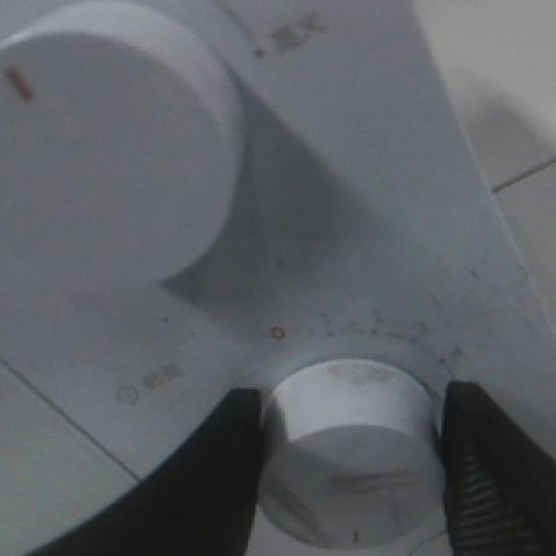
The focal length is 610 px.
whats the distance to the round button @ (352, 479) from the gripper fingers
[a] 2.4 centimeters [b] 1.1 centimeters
[b]
